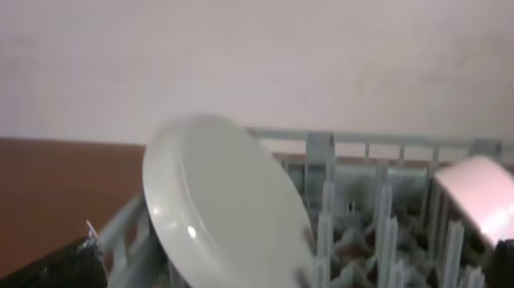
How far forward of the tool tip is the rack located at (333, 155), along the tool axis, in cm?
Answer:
34.2cm
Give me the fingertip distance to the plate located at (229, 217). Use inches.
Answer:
8.1in
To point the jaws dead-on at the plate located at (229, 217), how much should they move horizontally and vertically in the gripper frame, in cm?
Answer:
5.0cm left; 12.0cm down
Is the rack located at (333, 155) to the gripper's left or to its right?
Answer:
Right
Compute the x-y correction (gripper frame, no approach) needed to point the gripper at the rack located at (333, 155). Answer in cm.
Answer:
3.8cm right; 17.8cm down
